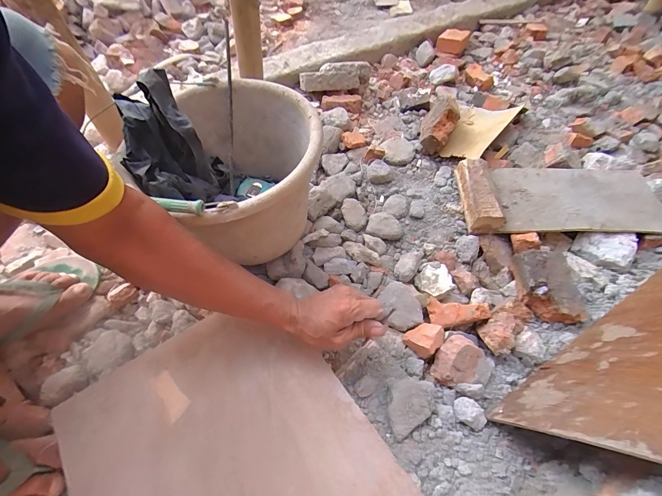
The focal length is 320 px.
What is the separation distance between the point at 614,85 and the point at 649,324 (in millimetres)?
765

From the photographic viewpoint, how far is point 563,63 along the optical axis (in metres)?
0.91

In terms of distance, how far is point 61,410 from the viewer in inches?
15.42

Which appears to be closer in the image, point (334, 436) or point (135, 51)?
point (334, 436)

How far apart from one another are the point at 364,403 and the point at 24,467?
39.3 cm

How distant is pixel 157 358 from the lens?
423 millimetres

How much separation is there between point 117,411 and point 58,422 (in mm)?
67

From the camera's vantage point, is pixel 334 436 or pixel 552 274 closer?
pixel 334 436

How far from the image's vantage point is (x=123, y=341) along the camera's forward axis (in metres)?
0.49

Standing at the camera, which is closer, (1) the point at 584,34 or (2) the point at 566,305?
(2) the point at 566,305

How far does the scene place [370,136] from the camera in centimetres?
78.5

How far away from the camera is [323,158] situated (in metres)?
0.72

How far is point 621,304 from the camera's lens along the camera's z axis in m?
0.49

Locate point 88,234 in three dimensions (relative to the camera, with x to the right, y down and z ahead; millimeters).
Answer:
(-225, -12, 299)

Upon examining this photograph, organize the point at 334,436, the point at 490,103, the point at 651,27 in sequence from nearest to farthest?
the point at 334,436, the point at 490,103, the point at 651,27

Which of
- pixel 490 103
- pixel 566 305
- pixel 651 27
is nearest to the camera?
pixel 566 305

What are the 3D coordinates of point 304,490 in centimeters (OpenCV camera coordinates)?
(-2.9, 26.3, 34.9)

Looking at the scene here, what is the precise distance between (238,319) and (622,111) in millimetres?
1014

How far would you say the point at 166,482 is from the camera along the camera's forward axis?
354 millimetres

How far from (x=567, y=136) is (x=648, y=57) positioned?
1.492 ft

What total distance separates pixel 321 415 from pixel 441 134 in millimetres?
598

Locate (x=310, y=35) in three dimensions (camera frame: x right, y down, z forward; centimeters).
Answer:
(-9.4, -99.5, 150.5)

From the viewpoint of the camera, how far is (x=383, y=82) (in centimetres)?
94.4
